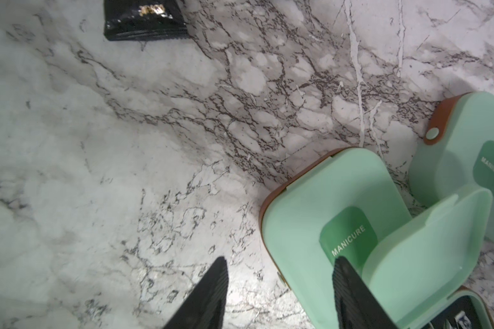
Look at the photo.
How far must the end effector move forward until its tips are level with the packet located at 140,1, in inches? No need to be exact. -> Close to 4 inches.
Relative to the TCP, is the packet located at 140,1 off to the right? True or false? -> false
